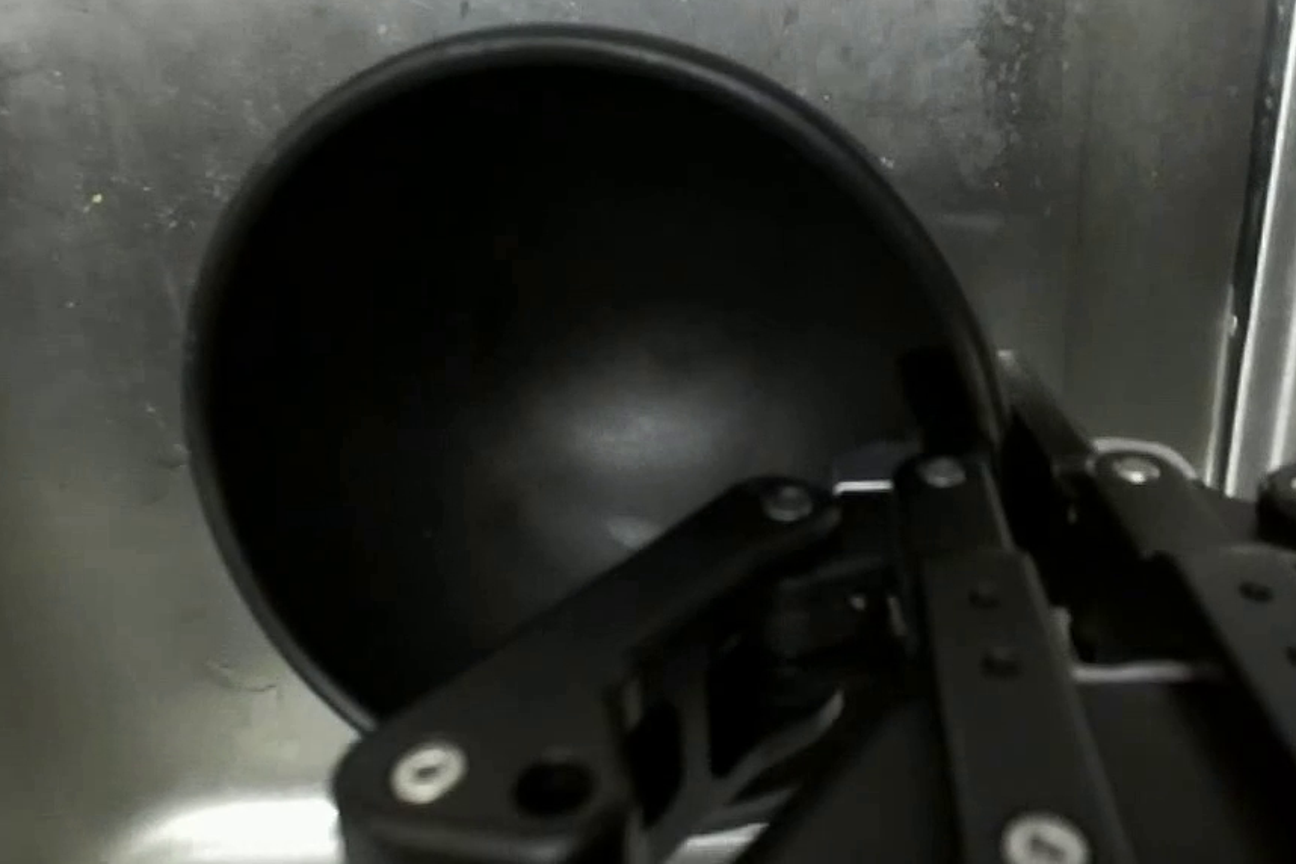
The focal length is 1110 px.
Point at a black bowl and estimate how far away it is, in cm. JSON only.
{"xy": [574, 292], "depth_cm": 21.2}
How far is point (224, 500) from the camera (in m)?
0.175
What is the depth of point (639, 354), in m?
0.217
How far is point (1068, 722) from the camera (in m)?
0.083
